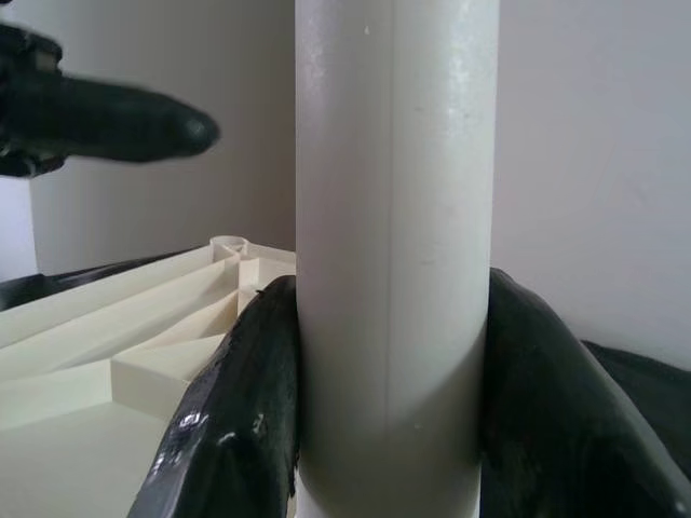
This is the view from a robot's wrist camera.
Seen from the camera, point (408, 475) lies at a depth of 70 mm.
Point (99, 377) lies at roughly 327 mm from the camera.
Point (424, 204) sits 65 mm from the camera.
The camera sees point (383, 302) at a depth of 66 mm.
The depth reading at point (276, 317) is 74 mm.
